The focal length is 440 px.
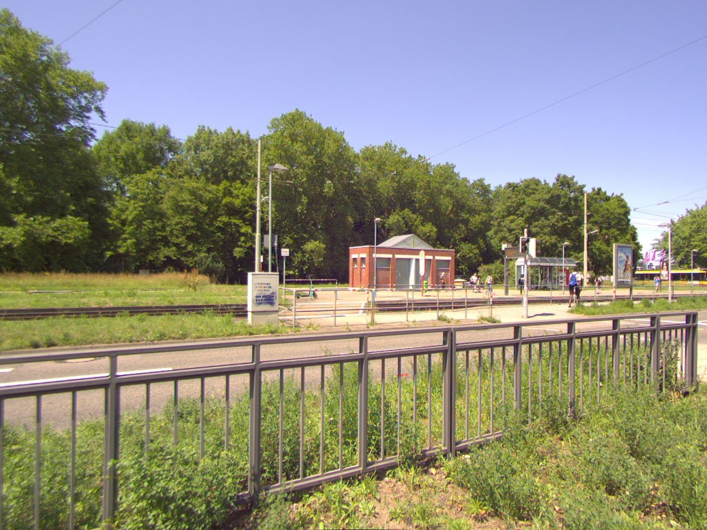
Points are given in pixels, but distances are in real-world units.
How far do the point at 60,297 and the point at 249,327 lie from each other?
36.0 feet

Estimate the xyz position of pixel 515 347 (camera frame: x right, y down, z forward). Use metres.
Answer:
(3.32, 1.62, 8.83)

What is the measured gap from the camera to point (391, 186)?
68.6 m

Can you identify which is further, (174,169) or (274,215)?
(174,169)

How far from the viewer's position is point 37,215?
35949mm

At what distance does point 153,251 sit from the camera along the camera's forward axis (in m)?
55.6

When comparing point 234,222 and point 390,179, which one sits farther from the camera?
point 390,179

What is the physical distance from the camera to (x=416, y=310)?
1613cm

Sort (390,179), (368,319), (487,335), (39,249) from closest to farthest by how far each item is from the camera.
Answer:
(487,335) < (368,319) < (39,249) < (390,179)

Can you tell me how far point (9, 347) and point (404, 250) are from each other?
28.0m

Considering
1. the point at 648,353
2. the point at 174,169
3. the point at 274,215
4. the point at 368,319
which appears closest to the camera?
the point at 648,353

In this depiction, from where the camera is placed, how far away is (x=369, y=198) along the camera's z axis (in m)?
72.4

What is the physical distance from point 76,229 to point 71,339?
34025 mm

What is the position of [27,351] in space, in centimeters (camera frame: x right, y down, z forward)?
(-629, 160, 851)

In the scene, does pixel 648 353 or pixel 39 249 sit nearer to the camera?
pixel 648 353

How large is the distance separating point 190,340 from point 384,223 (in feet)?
222

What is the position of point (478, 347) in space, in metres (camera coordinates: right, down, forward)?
(2.59, 1.64, 8.94)

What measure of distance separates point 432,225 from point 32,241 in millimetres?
50460

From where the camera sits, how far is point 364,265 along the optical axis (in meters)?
32.7

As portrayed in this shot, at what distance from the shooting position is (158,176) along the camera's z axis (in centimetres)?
6016

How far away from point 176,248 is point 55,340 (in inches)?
1588

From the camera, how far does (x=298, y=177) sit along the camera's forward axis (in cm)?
5375

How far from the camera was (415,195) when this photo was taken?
2745 inches
